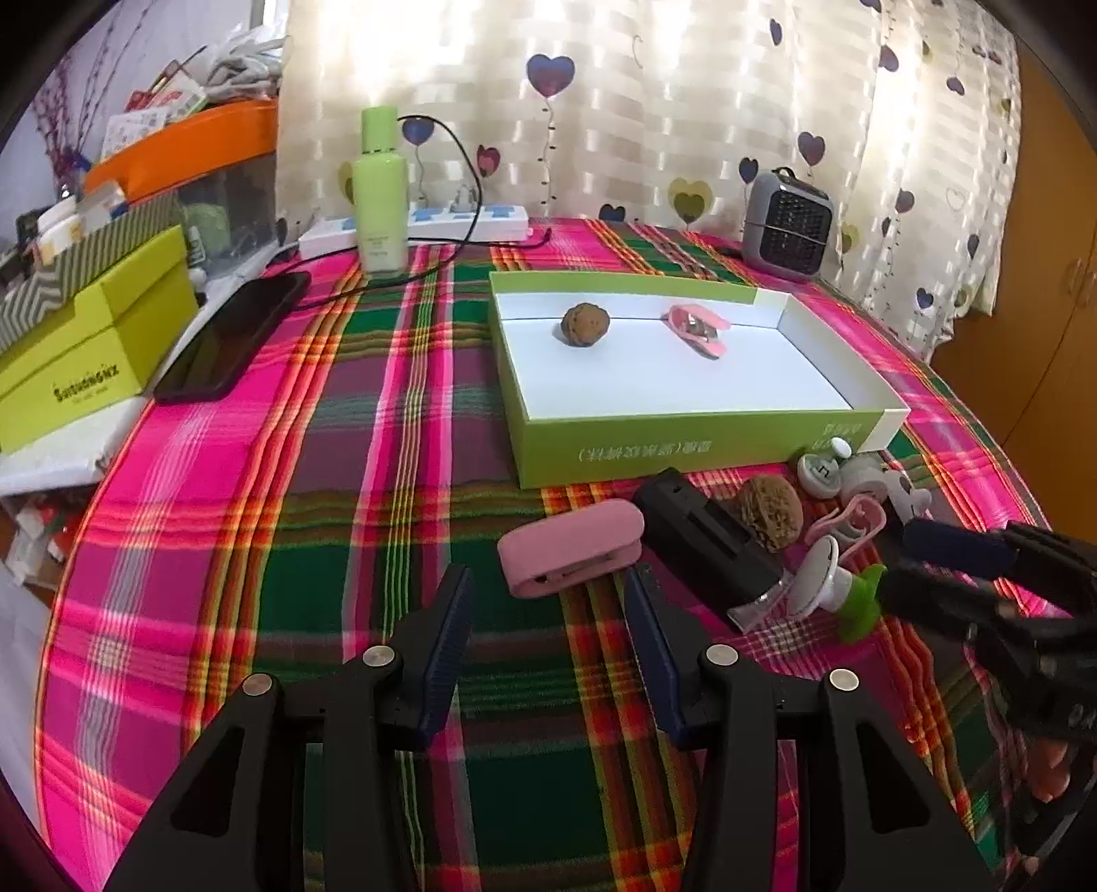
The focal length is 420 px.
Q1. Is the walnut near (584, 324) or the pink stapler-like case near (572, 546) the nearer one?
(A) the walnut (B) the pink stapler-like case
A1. B

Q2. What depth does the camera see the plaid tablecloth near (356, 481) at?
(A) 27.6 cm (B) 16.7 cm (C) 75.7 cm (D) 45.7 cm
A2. B

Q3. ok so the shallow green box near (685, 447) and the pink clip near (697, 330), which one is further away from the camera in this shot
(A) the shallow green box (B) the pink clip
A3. B

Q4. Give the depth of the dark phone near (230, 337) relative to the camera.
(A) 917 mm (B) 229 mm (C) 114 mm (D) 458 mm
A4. B

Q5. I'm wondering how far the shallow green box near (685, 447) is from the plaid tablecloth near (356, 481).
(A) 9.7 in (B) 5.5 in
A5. B

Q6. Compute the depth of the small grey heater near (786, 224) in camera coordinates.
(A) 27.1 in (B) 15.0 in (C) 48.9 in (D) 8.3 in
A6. B

